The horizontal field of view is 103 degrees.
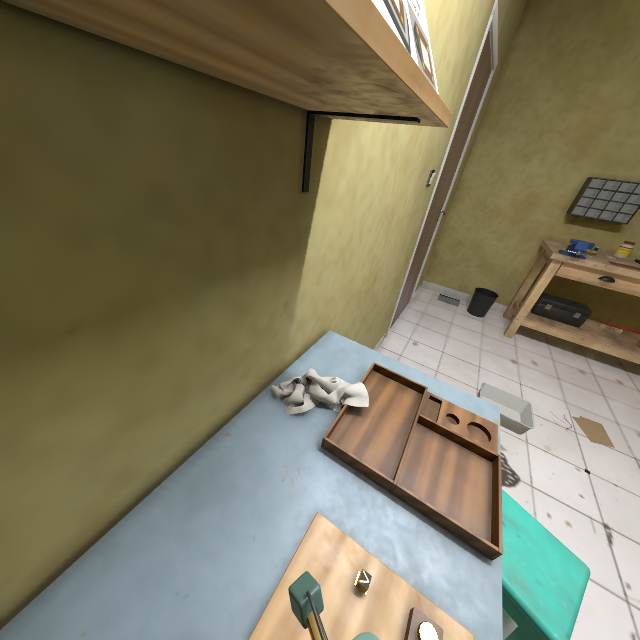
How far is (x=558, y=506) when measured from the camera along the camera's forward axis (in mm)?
1278

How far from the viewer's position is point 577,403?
1.907m

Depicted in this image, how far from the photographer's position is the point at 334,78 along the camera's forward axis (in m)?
0.237

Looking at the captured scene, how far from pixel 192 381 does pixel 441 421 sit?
0.577 meters

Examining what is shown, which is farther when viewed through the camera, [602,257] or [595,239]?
[595,239]

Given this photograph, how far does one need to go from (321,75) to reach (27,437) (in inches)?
18.77

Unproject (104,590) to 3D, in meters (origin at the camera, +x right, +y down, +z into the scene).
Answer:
(-0.301, 0.377, 0.353)

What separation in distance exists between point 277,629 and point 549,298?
3.189 metres

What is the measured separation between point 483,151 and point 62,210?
335.7cm

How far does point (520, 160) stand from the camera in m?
2.417

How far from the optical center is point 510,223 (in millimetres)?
2650

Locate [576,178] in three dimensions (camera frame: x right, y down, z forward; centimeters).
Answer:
(231.3, -127.6, 228.0)

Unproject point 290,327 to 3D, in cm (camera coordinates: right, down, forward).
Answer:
(-8.1, 2.0, 69.0)

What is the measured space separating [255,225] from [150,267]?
187 mm

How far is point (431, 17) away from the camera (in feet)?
2.339

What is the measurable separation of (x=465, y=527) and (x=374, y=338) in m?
1.459

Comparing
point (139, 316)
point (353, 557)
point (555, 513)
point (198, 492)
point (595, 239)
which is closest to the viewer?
point (139, 316)

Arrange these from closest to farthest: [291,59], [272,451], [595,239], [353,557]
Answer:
[291,59] < [353,557] < [272,451] < [595,239]

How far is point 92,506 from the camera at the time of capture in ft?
1.227

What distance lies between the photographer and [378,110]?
35.9cm

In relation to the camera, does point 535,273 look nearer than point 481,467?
No

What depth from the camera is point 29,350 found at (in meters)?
0.248

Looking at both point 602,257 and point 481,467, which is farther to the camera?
point 602,257
